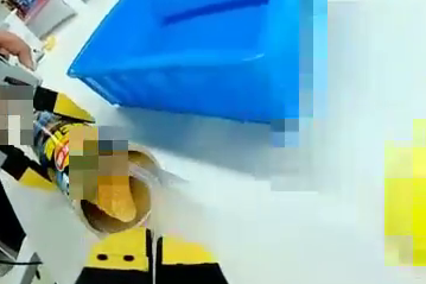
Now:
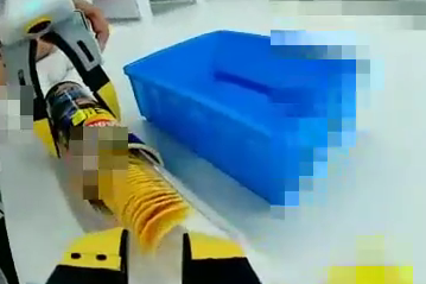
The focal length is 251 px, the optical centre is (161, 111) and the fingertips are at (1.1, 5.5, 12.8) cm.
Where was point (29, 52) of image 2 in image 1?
out of view
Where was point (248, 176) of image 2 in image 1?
[240, 111]
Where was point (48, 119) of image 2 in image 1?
[31, 166]
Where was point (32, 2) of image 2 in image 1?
out of view
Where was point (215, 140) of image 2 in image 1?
[187, 93]
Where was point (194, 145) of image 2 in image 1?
[172, 107]
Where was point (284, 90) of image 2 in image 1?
out of view
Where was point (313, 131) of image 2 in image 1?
[290, 24]
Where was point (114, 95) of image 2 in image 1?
[72, 103]
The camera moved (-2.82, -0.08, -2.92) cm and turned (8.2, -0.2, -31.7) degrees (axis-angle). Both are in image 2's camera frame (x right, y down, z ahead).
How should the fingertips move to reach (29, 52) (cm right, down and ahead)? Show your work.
Same point in image 1: out of view, so can't triangulate
Estimated depth ≈ 22.4 cm
Right of the camera ≈ -13.4 cm
Down from the camera ≈ -6.0 cm
From the fingertips = (right, down, depth) - fingertips = (-13.4, -6.0, 22.4) - (1.1, 5.5, 12.8) = (-14.5, -11.5, 9.6) cm
Between the fingers? no
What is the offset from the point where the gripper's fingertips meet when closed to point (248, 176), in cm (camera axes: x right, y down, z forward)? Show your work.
Same point in image 1: (240, 111)
Lens distortion: too large to triangulate
Estimated depth ≈ 18.5 cm
Right of the camera ≈ 6.9 cm
Down from the camera ≈ 5.1 cm
From the fingertips = (right, down, depth) - fingertips = (6.9, 5.1, 18.5) - (1.1, 5.5, 12.8) = (5.8, -0.4, 5.7) cm
Between the fingers? no
